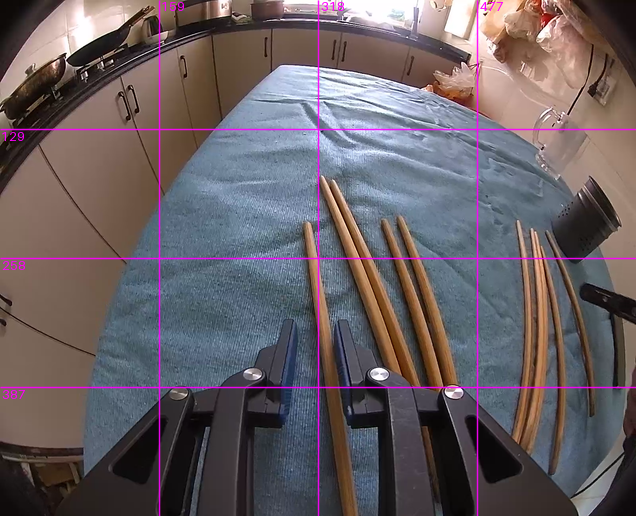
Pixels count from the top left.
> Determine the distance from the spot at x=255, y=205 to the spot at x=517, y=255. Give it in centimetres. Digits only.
24
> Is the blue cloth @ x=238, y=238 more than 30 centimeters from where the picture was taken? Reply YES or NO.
NO
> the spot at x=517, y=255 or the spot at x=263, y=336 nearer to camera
spot at x=263, y=336
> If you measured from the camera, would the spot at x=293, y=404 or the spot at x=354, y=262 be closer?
spot at x=293, y=404
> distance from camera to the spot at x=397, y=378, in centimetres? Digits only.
7
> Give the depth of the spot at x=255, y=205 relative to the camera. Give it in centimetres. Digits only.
17
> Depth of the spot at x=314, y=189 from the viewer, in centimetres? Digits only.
18
